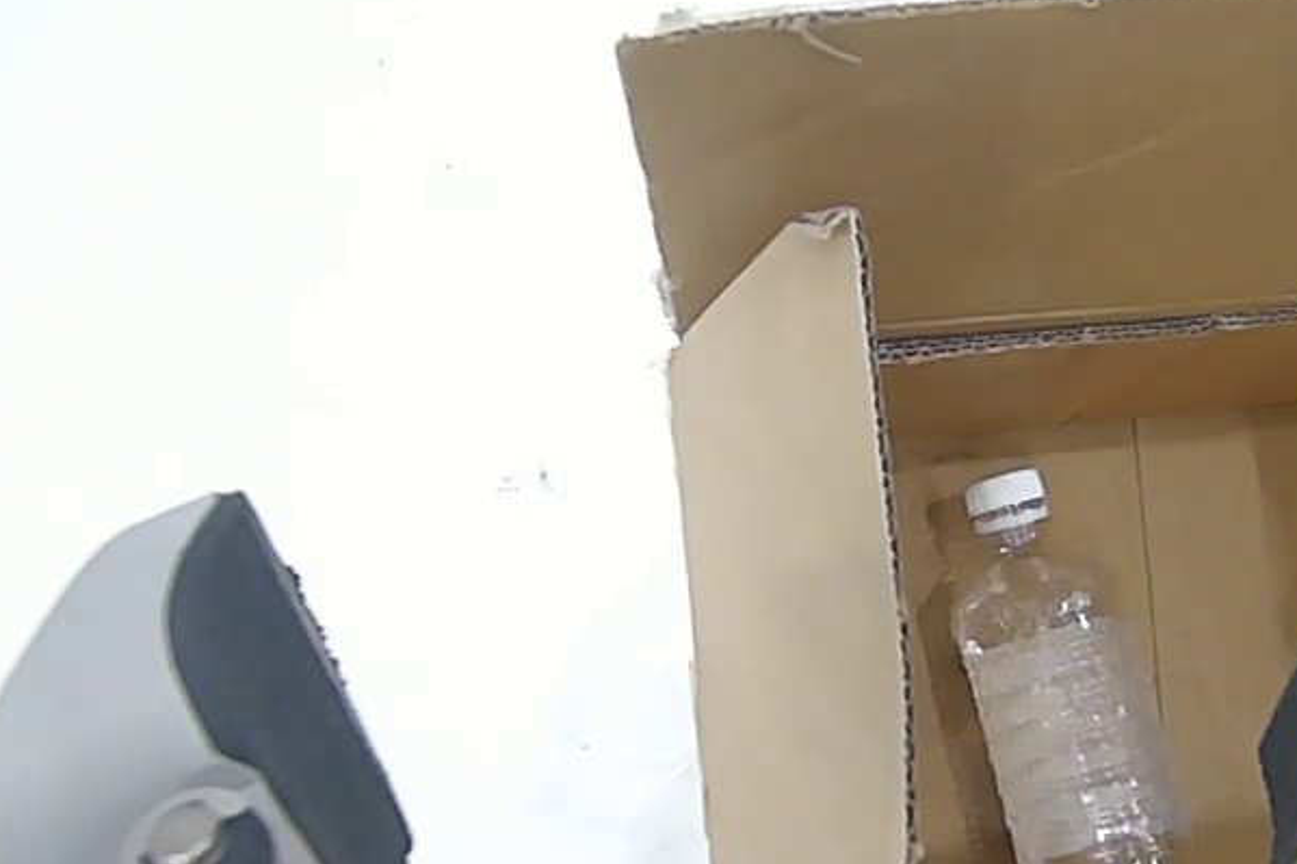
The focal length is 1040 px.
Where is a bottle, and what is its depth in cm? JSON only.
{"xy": [1062, 685], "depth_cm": 39.9}
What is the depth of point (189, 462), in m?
0.424
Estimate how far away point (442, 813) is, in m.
0.420
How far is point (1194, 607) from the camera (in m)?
0.441
